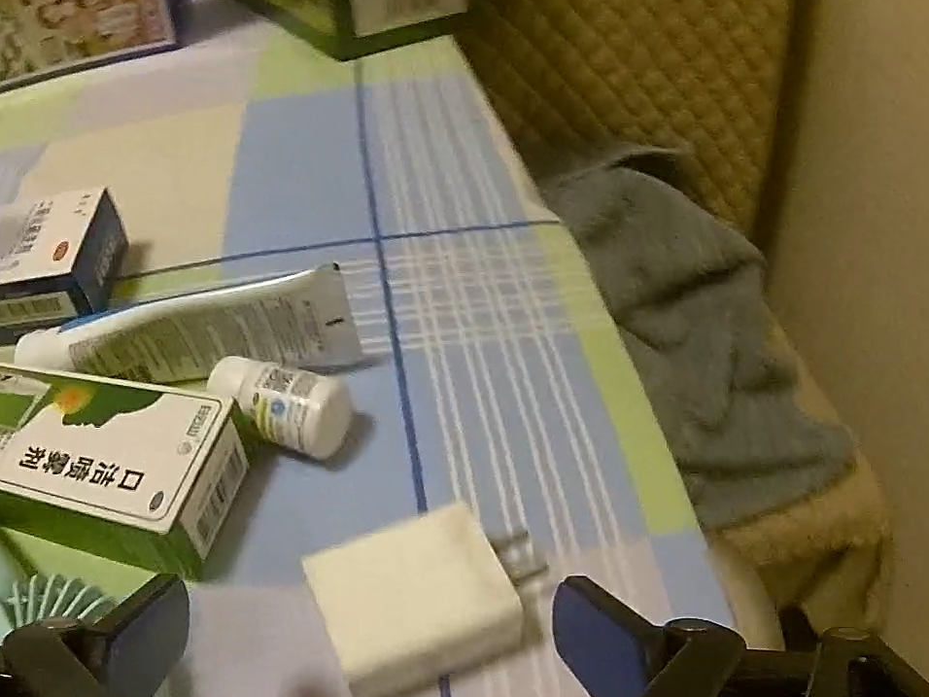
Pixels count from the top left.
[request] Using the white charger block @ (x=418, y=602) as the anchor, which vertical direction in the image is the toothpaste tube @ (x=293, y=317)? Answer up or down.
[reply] up
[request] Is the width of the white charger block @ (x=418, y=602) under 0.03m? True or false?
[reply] false
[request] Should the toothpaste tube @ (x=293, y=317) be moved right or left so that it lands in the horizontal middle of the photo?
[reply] right
